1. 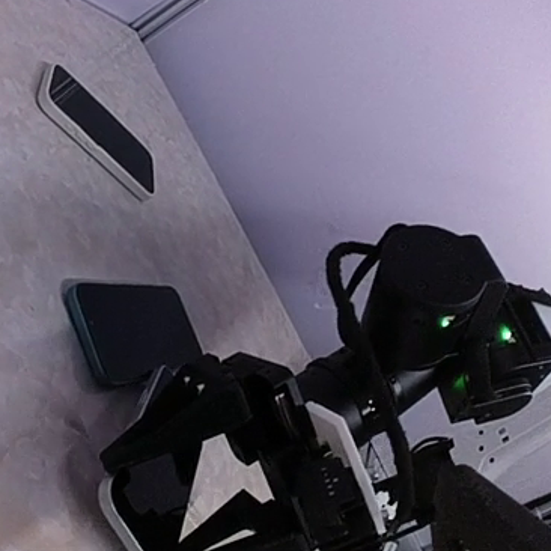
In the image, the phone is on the left.
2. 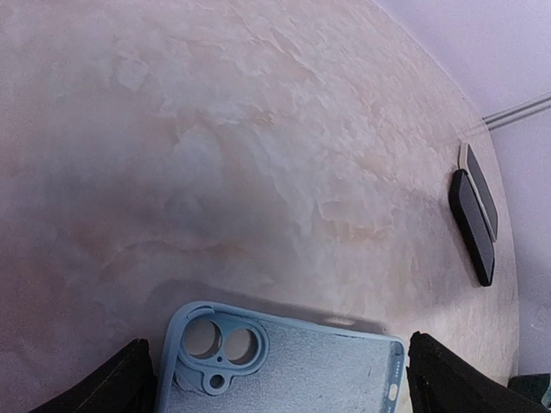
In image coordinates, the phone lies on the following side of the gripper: right.
